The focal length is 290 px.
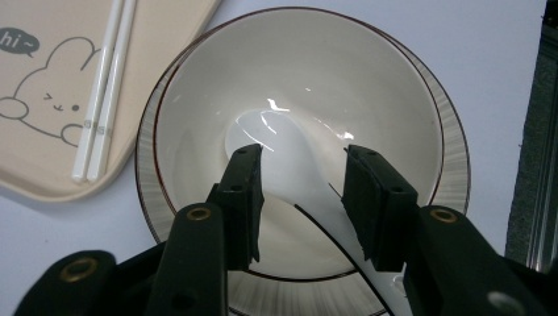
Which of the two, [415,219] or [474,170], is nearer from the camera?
[415,219]

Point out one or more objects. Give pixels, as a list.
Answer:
- striped plate (149, 146)

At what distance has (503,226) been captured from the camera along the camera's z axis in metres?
0.185

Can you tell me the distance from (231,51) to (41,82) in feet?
0.474

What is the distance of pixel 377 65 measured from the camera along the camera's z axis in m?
0.136

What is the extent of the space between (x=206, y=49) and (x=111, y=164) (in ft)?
0.331

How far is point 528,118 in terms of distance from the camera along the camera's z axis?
0.692 ft

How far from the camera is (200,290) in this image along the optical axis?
49mm

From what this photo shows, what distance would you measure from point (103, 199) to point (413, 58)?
20.8cm

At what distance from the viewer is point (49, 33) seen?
0.197 metres

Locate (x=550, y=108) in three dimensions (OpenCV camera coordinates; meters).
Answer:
(0.939, -0.173, 0.977)

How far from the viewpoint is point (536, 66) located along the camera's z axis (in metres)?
0.226

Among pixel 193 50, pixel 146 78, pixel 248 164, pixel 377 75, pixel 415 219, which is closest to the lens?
pixel 415 219

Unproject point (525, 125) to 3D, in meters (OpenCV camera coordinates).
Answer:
(0.183, -0.024, 0.209)

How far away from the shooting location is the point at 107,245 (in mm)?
164

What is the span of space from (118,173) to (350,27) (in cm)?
15.3

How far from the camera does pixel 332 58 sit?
0.145m
